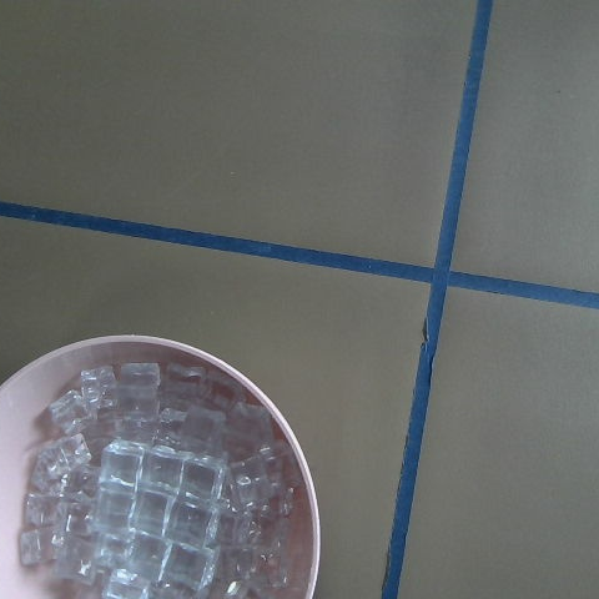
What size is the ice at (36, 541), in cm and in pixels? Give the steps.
Physical size ≈ 2.0 cm
Edges: (36, 529), (38, 562)
Size in pixels = √((38 − 36)² + (562 − 529)²) = 33 px
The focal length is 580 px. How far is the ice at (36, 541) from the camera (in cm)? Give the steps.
Depth = focal length × physical size ÷ size in pixels = 580 × 2.0 ÷ 33 = 35.2 cm
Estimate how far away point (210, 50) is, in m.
0.407
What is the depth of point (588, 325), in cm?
37.6
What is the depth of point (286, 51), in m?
0.403
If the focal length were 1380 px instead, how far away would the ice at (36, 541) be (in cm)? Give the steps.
Depth = focal length × physical size ÷ size in pixels = 1380 × 2.0 ÷ 33 = 83.6 cm
